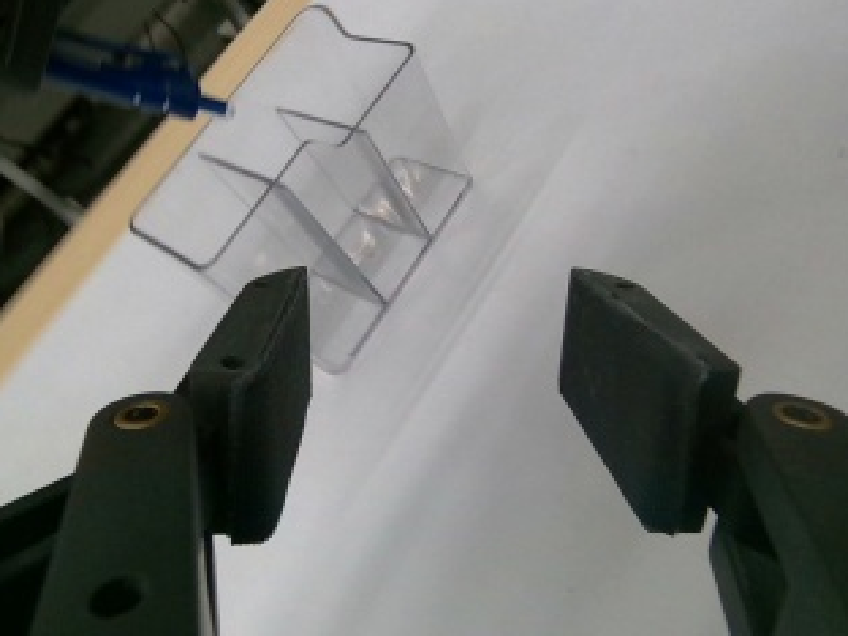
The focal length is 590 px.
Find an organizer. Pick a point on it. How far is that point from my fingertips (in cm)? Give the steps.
Where the fingertips would meet: at (452, 320), depth ≈ 11.2 cm
Organizer: at (322, 183), depth ≈ 23.1 cm
Forward = object depth − fingertip depth = 23.1 − 11.2 = 11.9 cm
Right of the fingertips ≈ -4.0 cm
Down from the fingertips ≈ -5.2 cm
Distance = √(forward² + right² + down²) = √(11.9² + (-4.0)² + (-5.2)²) = 13.6 cm
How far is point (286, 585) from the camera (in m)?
0.249
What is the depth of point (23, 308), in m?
0.458
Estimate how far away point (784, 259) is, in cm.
23.0
